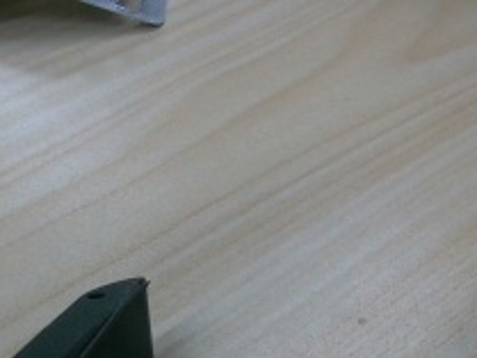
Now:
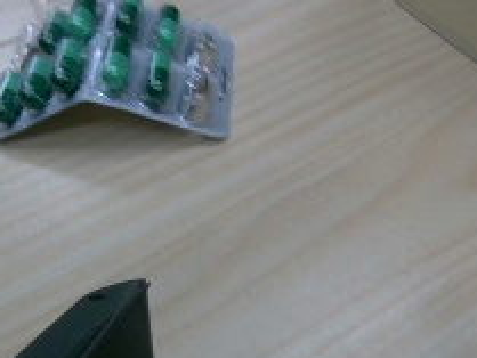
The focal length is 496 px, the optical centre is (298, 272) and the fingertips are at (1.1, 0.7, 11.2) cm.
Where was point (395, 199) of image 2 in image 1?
[332, 73]
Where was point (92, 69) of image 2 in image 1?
out of view
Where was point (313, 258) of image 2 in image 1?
[245, 128]
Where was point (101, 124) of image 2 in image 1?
[33, 17]
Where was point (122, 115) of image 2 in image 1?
[55, 3]
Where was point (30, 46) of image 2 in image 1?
out of view
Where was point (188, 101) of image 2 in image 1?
out of view
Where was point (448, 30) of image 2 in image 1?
out of view
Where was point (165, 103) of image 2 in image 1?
out of view
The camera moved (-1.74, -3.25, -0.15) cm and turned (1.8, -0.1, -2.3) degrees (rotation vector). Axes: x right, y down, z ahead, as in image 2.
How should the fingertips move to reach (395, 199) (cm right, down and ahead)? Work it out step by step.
Match in image 1: (332, 73)
Lens distortion: small
Corrected for the turn = (332, 73) rotated by (-1.8, 0.1, 2.3) degrees = (340, 92)
Parallax in y = 92 - 199 = -107 px
Pixels from centre = 92 - 272 = -180 px
Depth = (focal length * move down - pixels from centre * move ahead) / parallax = (496 * (-3.25) - (-180) * (-0.15)) / (-107) = (-1612 - 27) / (-107) = -1639 / (-107) = 15.3 cm
Right of the camera = (x - centre x) * depth / focal length = (395 - 298) * 15.3 / 496 = 3.0 cm
Down from the camera = (y - centre y) * depth / focal length = (199 - 272) * 15.3 / 496 = -2.3 cm
Offset = (right, down, depth) - fingertips = (3.0, -2.3, 15.3) - (1.1, 0.7, 11.2) = (1.9, -3.0, 4.1) cm
Would closing now pinch that exact spot? no
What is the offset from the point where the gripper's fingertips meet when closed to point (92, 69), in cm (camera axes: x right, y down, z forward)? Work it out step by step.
Match in image 1: out of view, so can't triangulate
Depth by eye: about 15.2 cm
Right of the camera = (x - centre x) * depth / focal length = (92 - 298) * 15.2 / 496 = -6.3 cm
Down from the camera = (y - centre y) * depth / focal length = (69 - 272) * 15.2 / 496 = -6.2 cm
Offset = (right, down, depth) - fingertips = (-6.3, -6.2, 15.2) - (1.1, 0.7, 11.2) = (-7.4, -6.9, 4.0) cm
Would closing now pinch that exact spot? no
